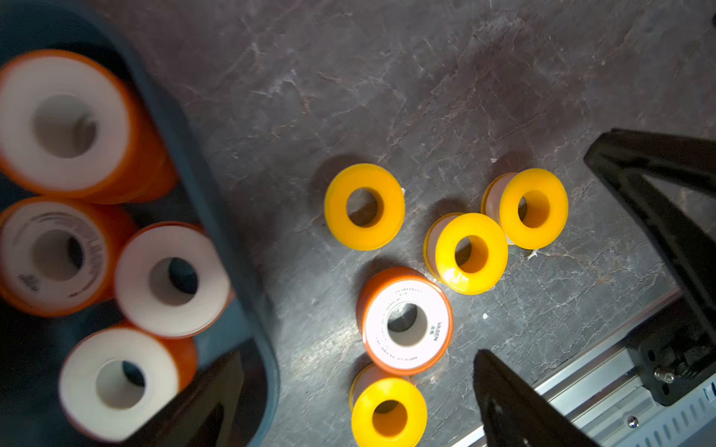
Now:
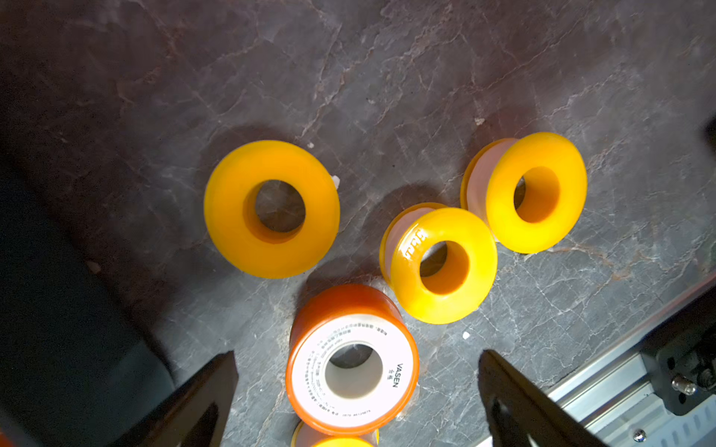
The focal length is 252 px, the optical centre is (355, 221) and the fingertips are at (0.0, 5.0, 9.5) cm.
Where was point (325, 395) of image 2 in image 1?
[386, 341]
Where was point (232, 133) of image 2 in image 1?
[335, 159]
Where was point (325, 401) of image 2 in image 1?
[386, 345]
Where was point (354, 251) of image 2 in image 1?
[405, 243]
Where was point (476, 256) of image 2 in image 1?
[493, 247]
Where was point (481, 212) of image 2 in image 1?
[496, 218]
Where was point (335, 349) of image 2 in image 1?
[395, 305]
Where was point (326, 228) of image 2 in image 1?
[395, 220]
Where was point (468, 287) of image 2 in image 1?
[488, 269]
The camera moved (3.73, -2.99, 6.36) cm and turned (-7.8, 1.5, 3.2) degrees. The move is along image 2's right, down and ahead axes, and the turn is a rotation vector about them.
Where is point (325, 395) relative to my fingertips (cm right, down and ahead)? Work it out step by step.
In image 1: (386, 341)
Lens distortion: small
Without the rotation = (386, 341) rotated by (7.8, -1.5, -3.2) degrees = (383, 299)
Shift in y = 299 - 395 = -96 px
Pixels from centre = 299 - 221 = 78 px
Depth = (focal length × move down - pixels from centre × move ahead) / shift = (252 × (-2.99) - 78 × 6.36) / (-96) = (-753.48 - 496.08) / (-96) = -1249.56 / (-96) = 13.0 cm
Right of the camera ≈ -1.6 cm
Down from the camera ≈ 8.4 cm
Offset = (right, down, depth) - fingertips = (-1.6, 8.4, 13.0) - (0.0, 5.0, 9.5) = (-1.6, 3.4, 3.5) cm
If I closed now, would that point be between the fingertips? no
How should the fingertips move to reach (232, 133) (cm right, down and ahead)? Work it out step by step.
In image 1: (335, 159)
Lens distortion: small
Without the rotation = (335, 159) rotated by (7.8, -1.5, -3.2) degrees = (323, 122)
Shift in x = 323 - 232 = 91 px
Pixels from centre = 323 - 355 = -32 px
Depth = (focal length × move right - pixels from centre × move ahead) / shift = (252 × 3.73 - (-32) × 6.36) / 91 = (939.96 - (-203.52)) / 91 = 1143.48 / 91 = 12.6 cm
Right of the camera ≈ -6.1 cm
Down from the camera ≈ -4.1 cm
Offset = (right, down, depth) - fingertips = (-6.1, -4.1, 12.6) - (0.0, 5.0, 9.5) = (-6.1, -9.1, 3.1) cm
If I closed now, would that point be between the fingertips? no
